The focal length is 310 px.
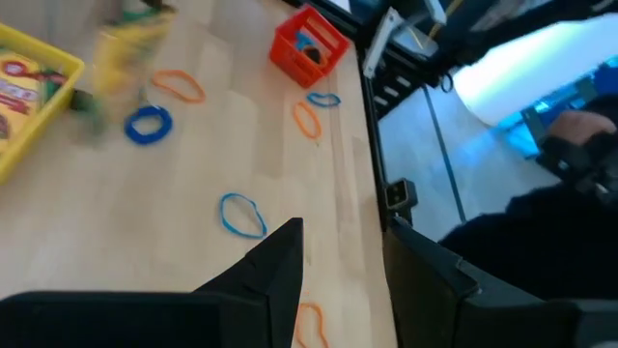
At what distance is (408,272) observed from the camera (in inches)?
3.22

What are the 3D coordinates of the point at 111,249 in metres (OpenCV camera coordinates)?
(-0.185, 0.067, 0.287)

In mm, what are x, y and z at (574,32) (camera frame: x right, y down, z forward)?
(1980, -1093, 2335)

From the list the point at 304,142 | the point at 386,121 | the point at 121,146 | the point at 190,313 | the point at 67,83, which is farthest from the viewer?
the point at 386,121

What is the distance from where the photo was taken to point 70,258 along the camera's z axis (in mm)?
268

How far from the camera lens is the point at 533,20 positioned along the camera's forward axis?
62.2 centimetres

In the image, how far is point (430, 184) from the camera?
2.060 meters

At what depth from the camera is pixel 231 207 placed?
0.372 meters

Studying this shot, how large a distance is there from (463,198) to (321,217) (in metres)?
2.071

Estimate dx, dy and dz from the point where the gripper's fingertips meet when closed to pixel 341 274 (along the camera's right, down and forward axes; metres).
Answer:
(0.030, 0.110, 0.307)

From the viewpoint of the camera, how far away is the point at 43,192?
0.278m

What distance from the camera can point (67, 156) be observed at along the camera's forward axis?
11.83 inches

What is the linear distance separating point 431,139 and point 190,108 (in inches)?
87.20

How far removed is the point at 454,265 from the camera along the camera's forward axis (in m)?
0.072

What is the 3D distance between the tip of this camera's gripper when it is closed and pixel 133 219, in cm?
27.3

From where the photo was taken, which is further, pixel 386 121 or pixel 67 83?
pixel 386 121

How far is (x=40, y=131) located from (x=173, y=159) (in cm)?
11.9

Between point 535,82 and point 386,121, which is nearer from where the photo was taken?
point 386,121

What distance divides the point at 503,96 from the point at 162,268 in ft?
10.666

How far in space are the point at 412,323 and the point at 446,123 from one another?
2808 mm

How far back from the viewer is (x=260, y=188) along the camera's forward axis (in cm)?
40.6

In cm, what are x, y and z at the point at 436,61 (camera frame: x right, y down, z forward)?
(31.3, -28.9, 77.6)

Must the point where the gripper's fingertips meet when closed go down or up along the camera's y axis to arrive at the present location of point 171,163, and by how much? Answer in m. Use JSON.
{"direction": "up", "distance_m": 0.034}

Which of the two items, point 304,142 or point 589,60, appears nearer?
point 304,142

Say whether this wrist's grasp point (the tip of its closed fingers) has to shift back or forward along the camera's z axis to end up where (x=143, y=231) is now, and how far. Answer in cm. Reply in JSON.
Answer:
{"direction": "forward", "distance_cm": 19.9}

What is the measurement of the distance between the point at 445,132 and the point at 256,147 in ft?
7.905

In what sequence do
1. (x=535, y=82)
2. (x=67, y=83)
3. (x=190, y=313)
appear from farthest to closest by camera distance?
(x=535, y=82) > (x=67, y=83) > (x=190, y=313)
